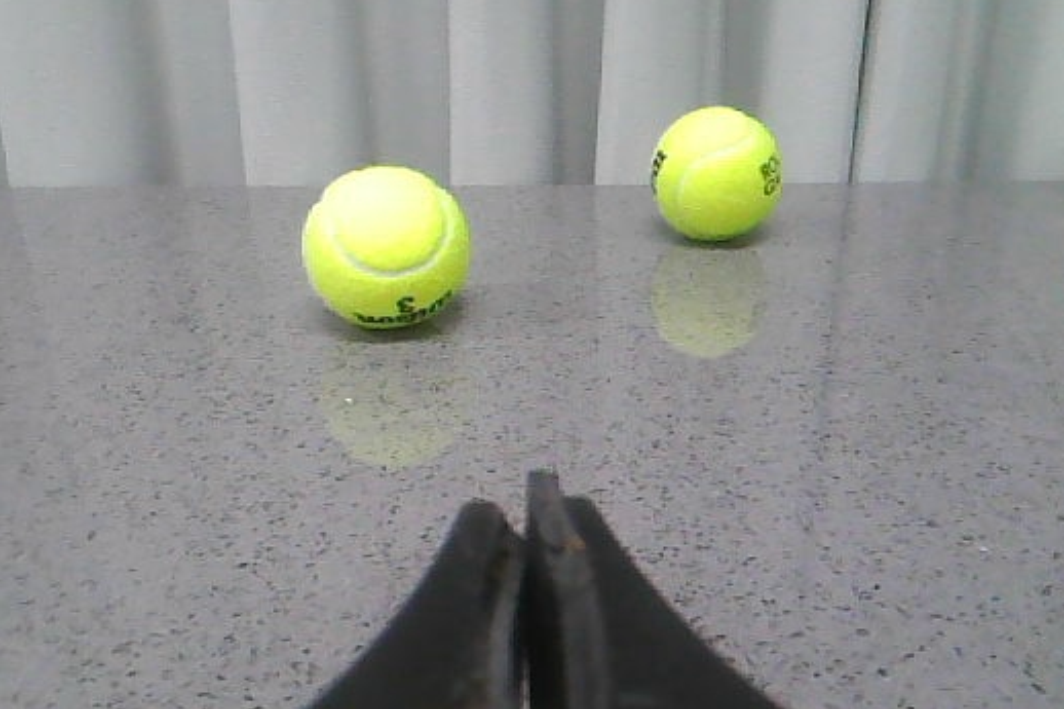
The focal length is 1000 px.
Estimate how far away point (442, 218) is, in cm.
41.4
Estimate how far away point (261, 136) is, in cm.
65.4
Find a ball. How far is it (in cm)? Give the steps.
Position in the image: (385, 239)
Edge pixels: (302, 247), (469, 247)
Size in the image = 469 − 302 = 167 px
Physical size ≈ 6.9 cm
Depth = focal length × physical size / size in the image = 1000 × 6.9 / 167 = 41.3 cm
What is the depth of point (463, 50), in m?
0.629
